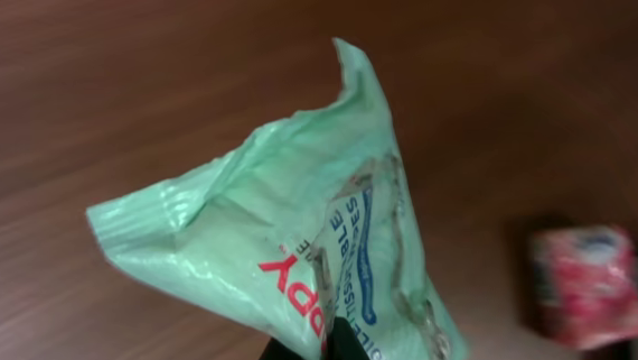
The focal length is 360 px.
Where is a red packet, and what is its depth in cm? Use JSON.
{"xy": [593, 313], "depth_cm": 22.0}
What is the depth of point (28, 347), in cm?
17.9
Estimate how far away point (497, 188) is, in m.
0.256
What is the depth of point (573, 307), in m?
0.223
